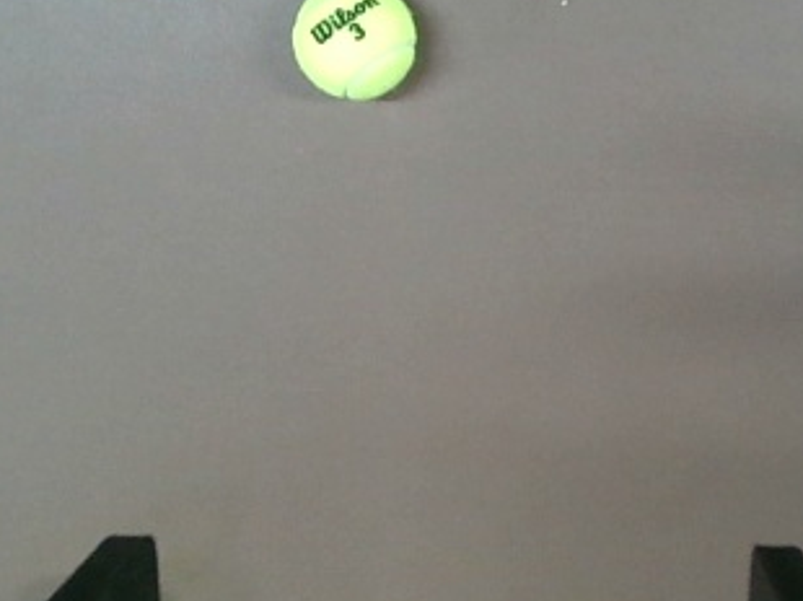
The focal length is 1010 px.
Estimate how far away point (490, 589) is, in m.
0.670
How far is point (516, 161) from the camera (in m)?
0.619
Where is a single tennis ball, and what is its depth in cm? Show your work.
Pixel: (358, 40)
Endpoints: (295, 26), (417, 51)
Apparent size = sqrt((417 - 295)**2 + (51 - 26)**2) = 125 px
Real size ~ 6.8 cm
Depth = focal length * real size / apparent size = 1010 * 6.8 / 125 = 54.9 cm
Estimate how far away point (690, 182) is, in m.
0.621
